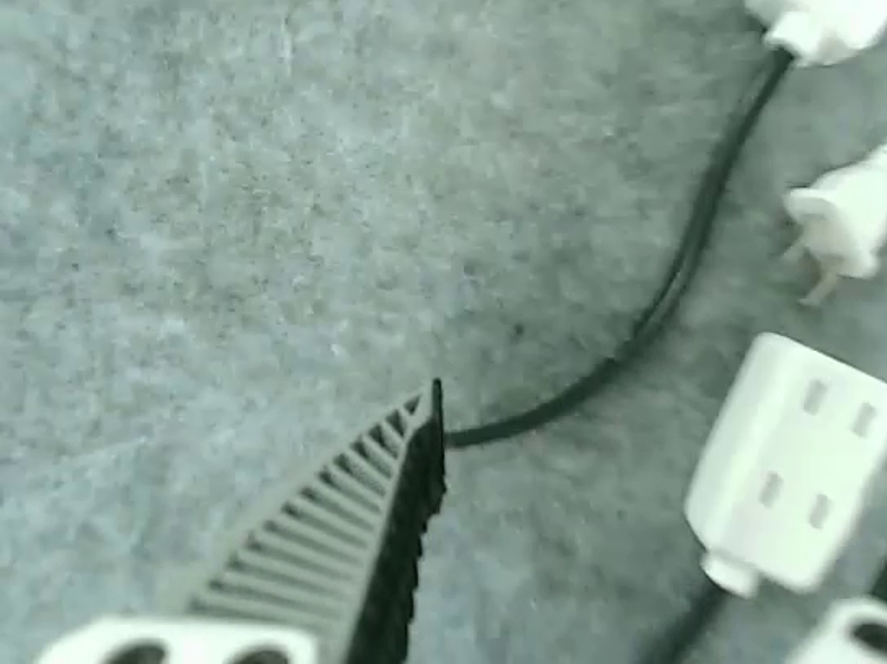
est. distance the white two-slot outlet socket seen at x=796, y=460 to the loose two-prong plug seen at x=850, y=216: 0.056 m
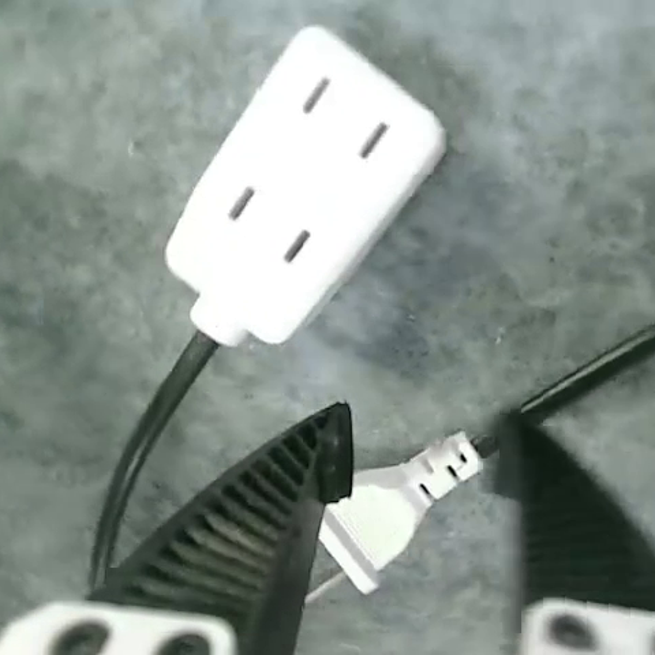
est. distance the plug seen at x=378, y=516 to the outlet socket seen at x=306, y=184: 0.072 m
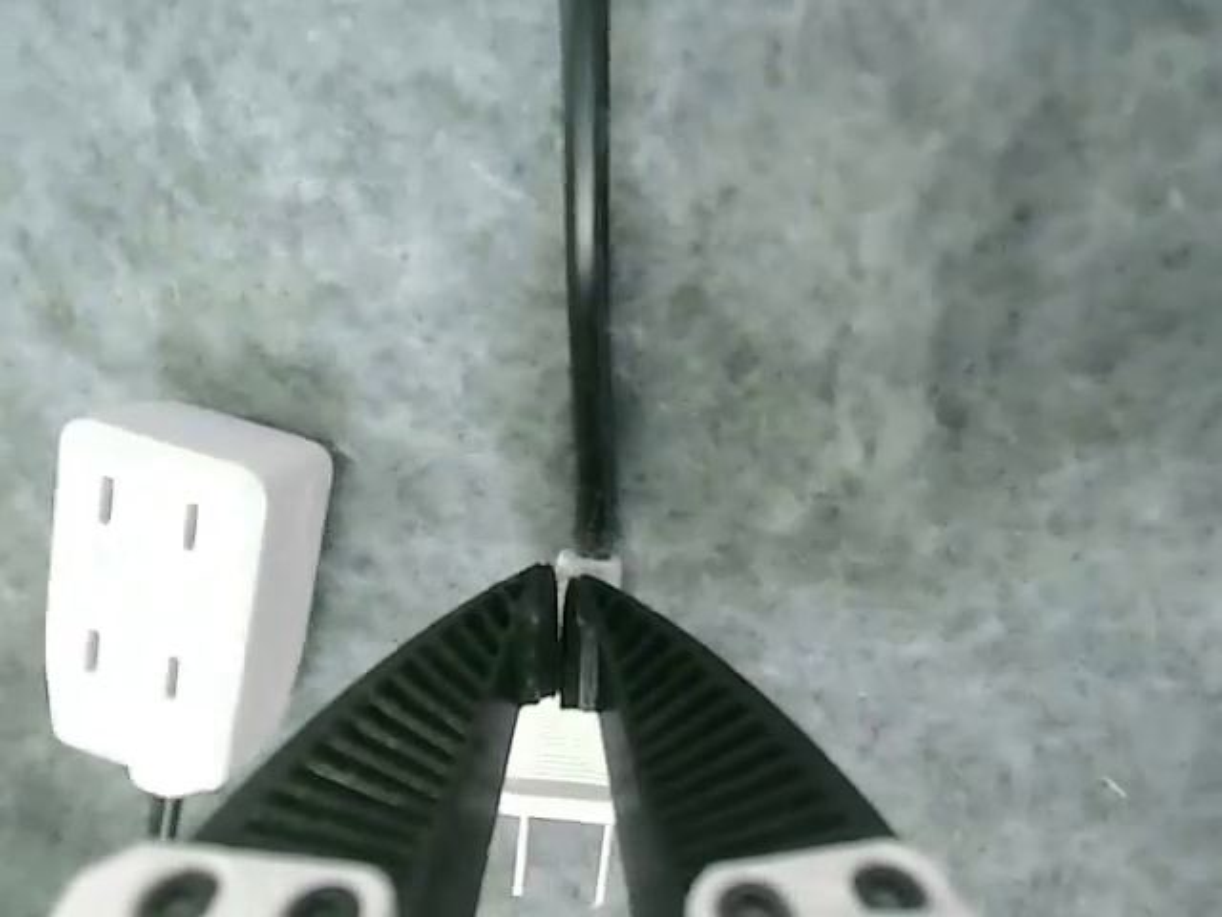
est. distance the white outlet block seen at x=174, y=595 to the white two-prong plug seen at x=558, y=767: 0.057 m
